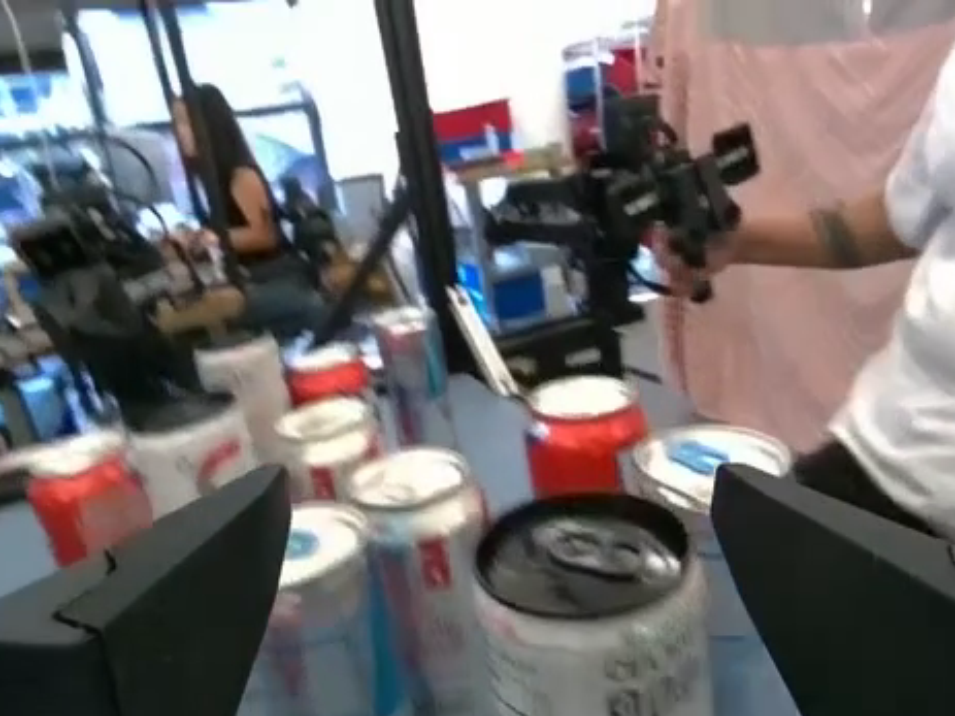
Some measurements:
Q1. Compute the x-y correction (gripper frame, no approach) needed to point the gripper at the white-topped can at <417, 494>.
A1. Go 2.0cm left and 8.9cm down.

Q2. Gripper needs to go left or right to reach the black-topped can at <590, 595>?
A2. Should be right.

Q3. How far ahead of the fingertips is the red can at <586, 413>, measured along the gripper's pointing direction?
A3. 22.4cm.

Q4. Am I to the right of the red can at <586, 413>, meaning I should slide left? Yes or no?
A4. No

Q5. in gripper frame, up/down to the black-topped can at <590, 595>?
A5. That's 4.5cm down, gripper frame.

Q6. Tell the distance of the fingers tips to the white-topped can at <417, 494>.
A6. Roughly 18.0cm.

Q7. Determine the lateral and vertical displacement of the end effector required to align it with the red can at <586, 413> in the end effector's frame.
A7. The gripper should go 6.6cm right and 8.1cm down.

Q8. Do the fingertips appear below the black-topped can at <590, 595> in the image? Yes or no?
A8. No.

